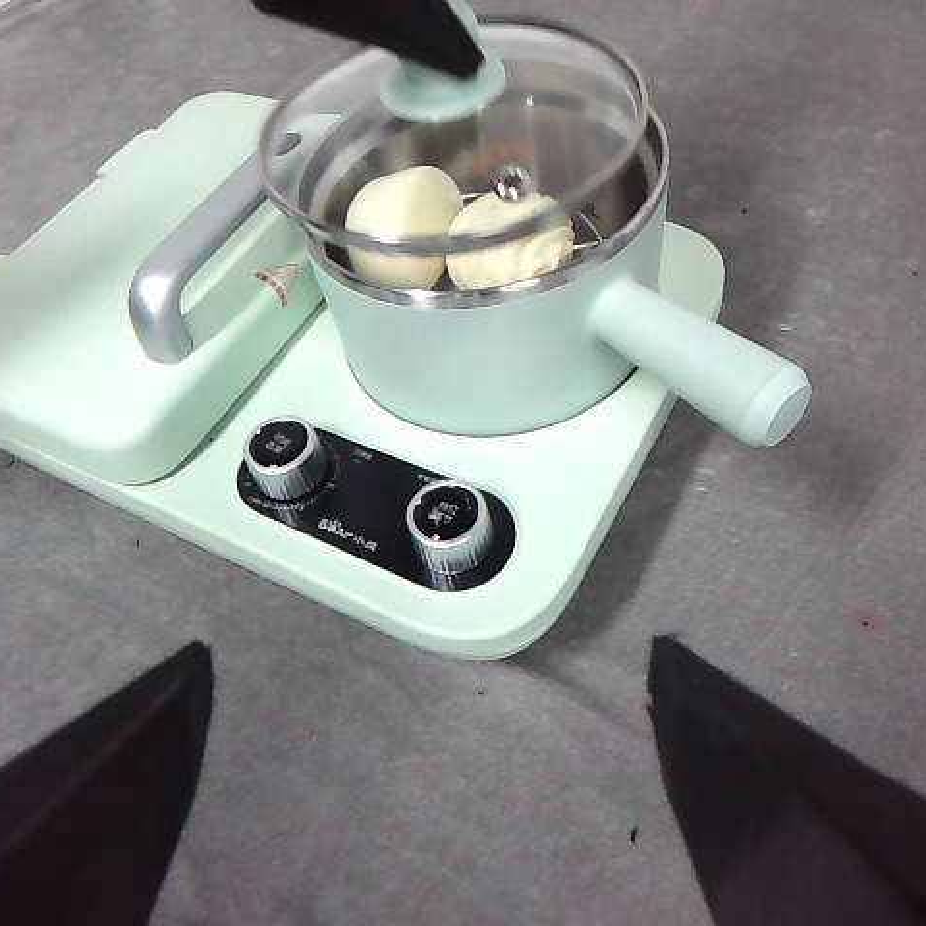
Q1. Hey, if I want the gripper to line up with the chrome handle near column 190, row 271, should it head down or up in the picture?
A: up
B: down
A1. A

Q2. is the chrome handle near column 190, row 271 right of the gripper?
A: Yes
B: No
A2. B

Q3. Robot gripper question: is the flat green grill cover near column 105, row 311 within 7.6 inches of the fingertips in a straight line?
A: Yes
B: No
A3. B

